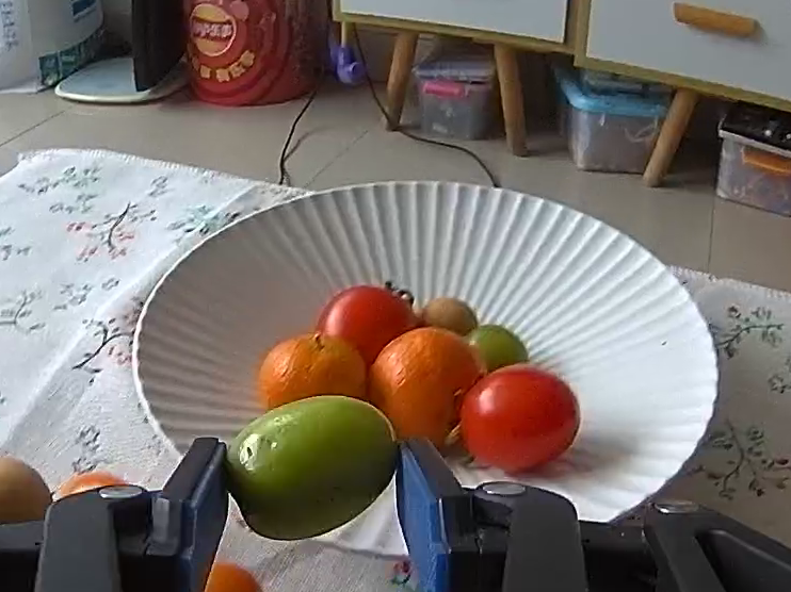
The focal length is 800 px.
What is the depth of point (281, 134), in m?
1.314
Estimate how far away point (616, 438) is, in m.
0.243
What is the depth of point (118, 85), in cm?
150.5
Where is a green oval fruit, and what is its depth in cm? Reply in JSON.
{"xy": [312, 465], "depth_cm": 13.2}
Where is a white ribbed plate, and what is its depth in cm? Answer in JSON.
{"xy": [616, 295], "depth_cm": 30.3}
